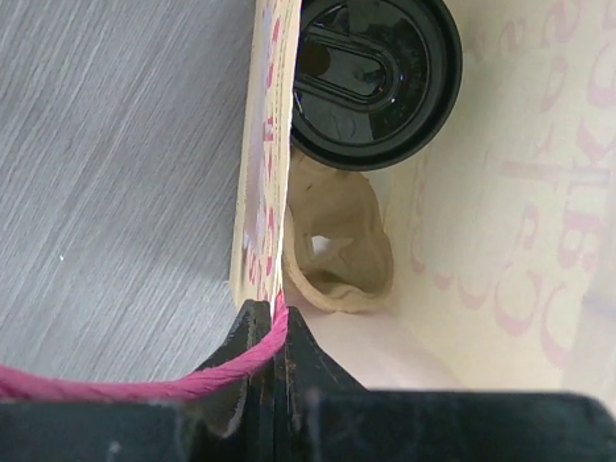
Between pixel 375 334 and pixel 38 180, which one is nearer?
pixel 375 334

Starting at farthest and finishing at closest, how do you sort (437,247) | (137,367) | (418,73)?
(137,367), (437,247), (418,73)

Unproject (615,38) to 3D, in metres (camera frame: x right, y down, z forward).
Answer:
(0.112, -0.070, 0.196)

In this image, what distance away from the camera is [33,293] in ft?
1.152

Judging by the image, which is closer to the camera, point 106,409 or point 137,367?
point 106,409

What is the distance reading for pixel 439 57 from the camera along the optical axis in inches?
9.01

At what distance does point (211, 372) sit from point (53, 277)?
30.8cm

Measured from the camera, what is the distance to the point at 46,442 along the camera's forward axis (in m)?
0.031

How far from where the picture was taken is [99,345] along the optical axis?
0.368 metres

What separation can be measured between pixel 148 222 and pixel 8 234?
0.307 feet

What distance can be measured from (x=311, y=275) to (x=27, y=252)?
19.6 cm

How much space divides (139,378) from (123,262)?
0.090 meters

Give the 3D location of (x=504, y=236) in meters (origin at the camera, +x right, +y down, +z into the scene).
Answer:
(0.089, 0.003, 0.238)

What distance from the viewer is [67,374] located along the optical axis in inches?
14.44

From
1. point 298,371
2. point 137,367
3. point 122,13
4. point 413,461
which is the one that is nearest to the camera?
point 413,461

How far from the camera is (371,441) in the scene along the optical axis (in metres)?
0.032

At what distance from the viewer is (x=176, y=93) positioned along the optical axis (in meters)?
0.345

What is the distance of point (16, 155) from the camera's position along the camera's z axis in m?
0.332

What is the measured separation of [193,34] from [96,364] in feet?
0.797

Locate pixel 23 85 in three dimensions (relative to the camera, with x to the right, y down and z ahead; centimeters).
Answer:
(-18.3, -9.4, 32.5)

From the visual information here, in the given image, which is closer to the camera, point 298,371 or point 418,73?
point 298,371

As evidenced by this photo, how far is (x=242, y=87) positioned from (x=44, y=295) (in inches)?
7.86

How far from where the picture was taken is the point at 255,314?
0.129 meters
